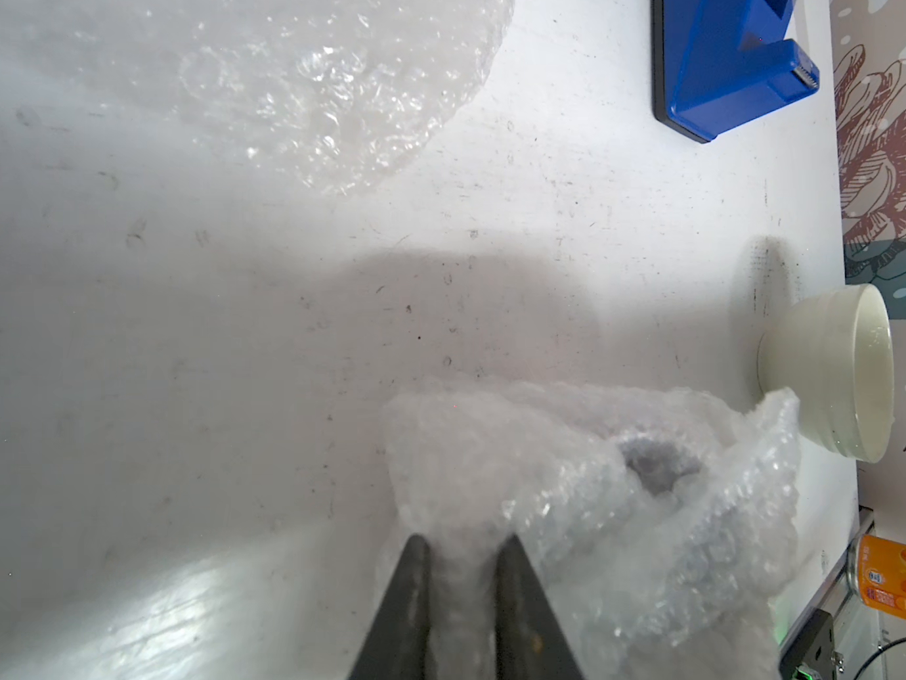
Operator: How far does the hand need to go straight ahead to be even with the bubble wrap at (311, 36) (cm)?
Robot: around 9.3 centimeters
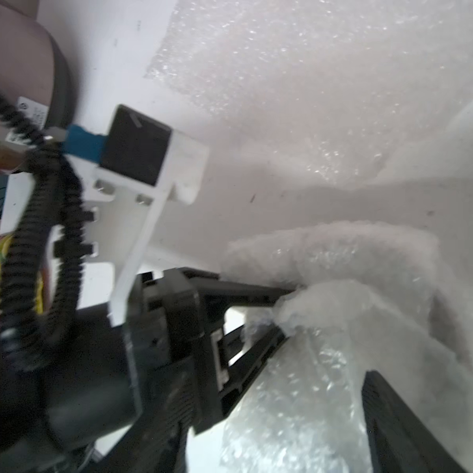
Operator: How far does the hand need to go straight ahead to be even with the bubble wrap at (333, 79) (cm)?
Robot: around 17.2 centimeters
